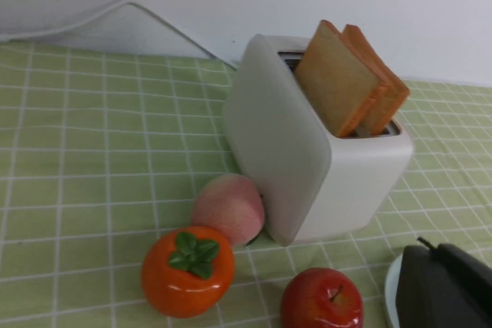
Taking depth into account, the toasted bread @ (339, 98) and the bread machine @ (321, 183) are 8.6 cm apart.
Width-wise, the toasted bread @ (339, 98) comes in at 6.9 cm.
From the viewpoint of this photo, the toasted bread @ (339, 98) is 40.2 cm away.
